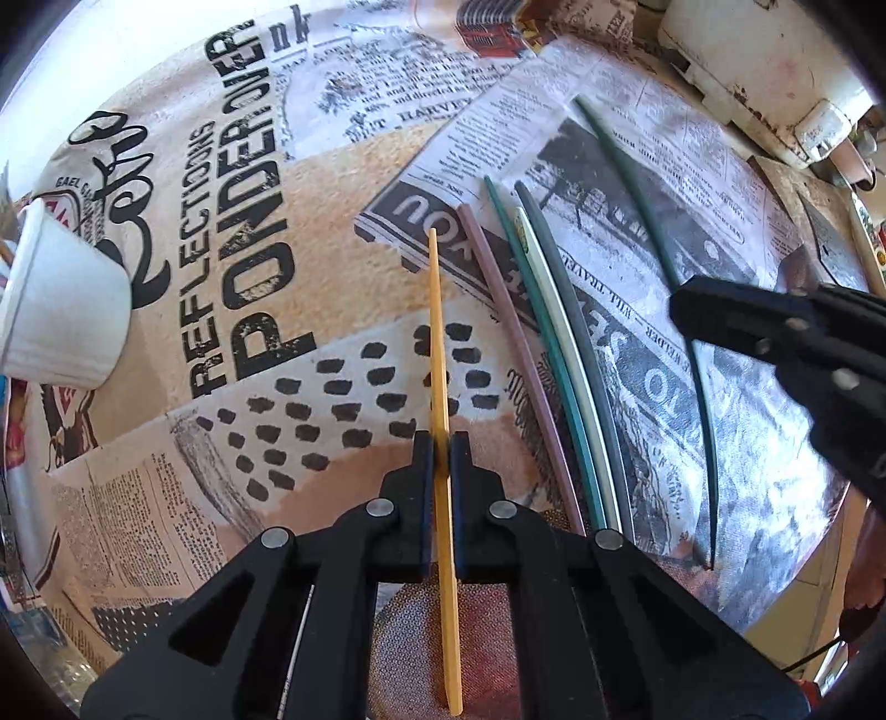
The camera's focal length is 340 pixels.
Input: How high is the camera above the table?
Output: Around 132 millimetres.
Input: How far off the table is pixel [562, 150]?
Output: Around 0 millimetres.
